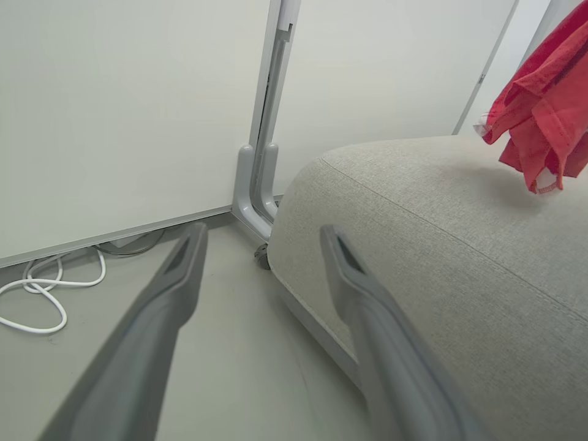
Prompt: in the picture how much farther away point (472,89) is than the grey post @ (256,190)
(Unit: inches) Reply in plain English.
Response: Around 15.9 inches, I think.

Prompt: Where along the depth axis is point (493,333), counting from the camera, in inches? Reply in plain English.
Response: Its depth is about 11.2 inches.

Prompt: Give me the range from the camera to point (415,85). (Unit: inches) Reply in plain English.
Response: 37.4 inches or so.

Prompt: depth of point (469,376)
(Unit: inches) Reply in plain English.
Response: About 12.0 inches from the camera.

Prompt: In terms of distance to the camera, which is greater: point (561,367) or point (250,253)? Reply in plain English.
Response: Point (250,253), it's more distant.

